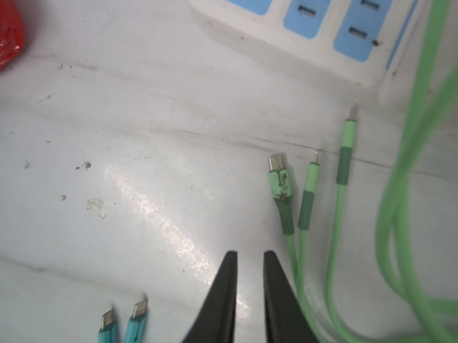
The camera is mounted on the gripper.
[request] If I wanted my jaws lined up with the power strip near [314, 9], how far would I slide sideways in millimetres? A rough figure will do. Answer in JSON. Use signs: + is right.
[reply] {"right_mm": 28}
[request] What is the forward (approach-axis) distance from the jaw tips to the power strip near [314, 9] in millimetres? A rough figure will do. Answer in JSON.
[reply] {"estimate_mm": 51}
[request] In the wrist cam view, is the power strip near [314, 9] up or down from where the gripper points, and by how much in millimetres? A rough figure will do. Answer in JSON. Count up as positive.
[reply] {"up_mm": 92}
